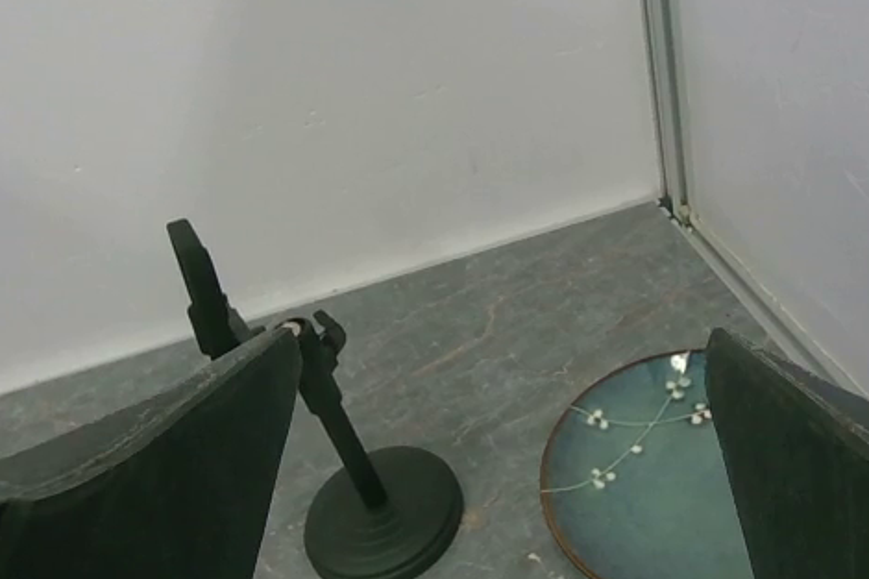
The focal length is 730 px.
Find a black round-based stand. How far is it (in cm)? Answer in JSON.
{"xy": [361, 548], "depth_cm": 47.5}
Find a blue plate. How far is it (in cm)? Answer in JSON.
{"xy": [636, 502], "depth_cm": 47.0}
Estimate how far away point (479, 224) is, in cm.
80.7
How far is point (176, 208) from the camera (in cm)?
72.7
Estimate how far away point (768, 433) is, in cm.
11.4
